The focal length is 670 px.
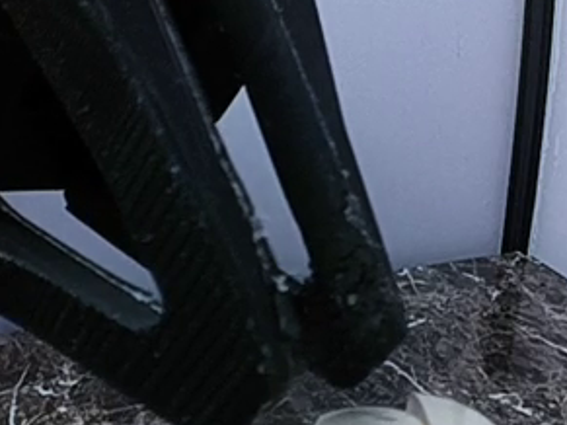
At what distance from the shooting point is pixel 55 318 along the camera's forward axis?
0.08m

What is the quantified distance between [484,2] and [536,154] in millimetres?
223

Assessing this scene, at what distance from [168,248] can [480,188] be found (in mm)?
875

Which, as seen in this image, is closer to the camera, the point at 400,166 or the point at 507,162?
the point at 400,166

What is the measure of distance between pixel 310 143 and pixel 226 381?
0.04 meters

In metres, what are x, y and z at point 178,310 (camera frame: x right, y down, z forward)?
(-0.011, 0.010, 0.068)

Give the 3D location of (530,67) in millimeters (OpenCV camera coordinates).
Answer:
(329, -202, 846)

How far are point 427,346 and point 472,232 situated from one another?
309 mm

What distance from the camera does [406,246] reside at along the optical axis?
2.879ft

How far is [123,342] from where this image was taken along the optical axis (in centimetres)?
7.2

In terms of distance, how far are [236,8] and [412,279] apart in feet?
2.36

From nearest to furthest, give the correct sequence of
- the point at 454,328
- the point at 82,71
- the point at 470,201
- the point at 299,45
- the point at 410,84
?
the point at 82,71 → the point at 299,45 → the point at 454,328 → the point at 410,84 → the point at 470,201

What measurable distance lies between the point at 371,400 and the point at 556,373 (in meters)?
0.19

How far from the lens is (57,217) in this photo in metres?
0.70

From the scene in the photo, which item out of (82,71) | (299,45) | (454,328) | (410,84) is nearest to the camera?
(82,71)

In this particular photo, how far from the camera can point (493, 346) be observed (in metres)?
0.64

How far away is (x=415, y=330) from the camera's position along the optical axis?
67.9 cm

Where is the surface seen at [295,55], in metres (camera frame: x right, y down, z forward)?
(0.002, -0.024, 0.099)

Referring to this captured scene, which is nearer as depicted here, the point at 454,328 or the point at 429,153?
the point at 454,328

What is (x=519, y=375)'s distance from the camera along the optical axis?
59.1 centimetres

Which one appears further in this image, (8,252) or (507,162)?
(507,162)

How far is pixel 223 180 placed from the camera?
0.07m

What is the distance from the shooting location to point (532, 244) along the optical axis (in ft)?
3.00
